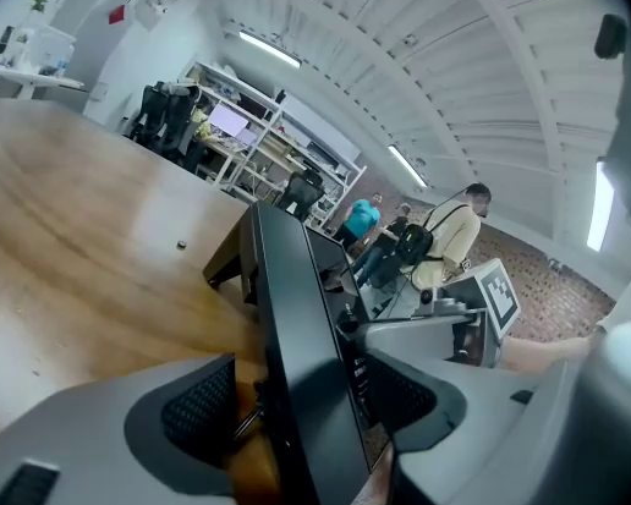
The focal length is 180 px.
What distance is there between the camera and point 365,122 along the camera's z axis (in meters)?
3.378

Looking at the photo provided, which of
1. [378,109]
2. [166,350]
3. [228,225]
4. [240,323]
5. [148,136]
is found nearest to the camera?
[166,350]

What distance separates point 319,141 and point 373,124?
3.913ft

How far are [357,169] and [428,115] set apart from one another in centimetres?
165.4

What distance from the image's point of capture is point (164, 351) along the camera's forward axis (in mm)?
93

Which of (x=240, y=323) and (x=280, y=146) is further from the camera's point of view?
(x=280, y=146)

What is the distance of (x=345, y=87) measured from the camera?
9.051ft

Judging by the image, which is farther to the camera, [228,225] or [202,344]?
[228,225]

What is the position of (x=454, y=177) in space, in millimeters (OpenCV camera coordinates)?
(2753, -1474, 3073)

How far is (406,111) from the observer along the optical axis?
242.2cm

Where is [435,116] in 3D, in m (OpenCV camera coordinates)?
(1.699, -1.888, 2.005)

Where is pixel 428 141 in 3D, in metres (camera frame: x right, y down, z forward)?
(2.010, -1.958, 2.725)

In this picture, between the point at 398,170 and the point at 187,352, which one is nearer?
the point at 187,352

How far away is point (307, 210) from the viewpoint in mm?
2623

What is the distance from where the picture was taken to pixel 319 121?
4.341 m

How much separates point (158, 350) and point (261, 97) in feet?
12.730

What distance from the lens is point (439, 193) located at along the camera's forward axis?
12.460 ft

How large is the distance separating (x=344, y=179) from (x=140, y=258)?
13.370 ft

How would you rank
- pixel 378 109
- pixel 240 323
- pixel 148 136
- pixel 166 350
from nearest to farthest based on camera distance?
pixel 166 350 < pixel 240 323 < pixel 148 136 < pixel 378 109

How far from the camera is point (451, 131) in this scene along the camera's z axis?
6.897 feet

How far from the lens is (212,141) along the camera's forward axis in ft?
6.359

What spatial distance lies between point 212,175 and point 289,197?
57.00 inches

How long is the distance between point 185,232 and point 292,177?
2.447 meters
